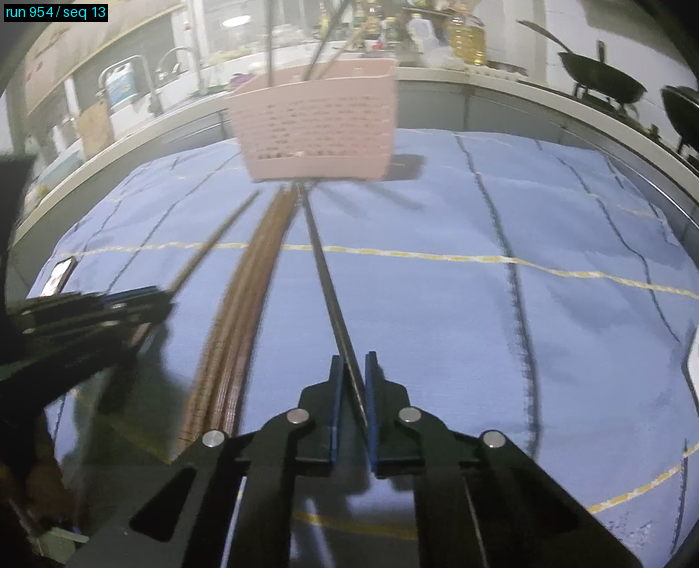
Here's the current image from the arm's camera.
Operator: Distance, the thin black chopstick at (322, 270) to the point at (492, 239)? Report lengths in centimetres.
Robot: 12.2 cm.
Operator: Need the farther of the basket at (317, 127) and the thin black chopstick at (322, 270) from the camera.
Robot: The basket.
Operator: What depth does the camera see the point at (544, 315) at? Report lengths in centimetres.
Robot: 13.0 cm.
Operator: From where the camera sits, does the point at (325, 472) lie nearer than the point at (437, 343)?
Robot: Yep.
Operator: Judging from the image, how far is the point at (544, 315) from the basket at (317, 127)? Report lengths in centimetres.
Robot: 23.1 cm.
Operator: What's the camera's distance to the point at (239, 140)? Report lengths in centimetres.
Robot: 23.8 cm.
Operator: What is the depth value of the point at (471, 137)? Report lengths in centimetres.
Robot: 36.1 cm.
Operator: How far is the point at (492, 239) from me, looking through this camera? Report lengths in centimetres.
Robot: 17.5 cm.
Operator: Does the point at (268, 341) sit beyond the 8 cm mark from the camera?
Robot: Yep.
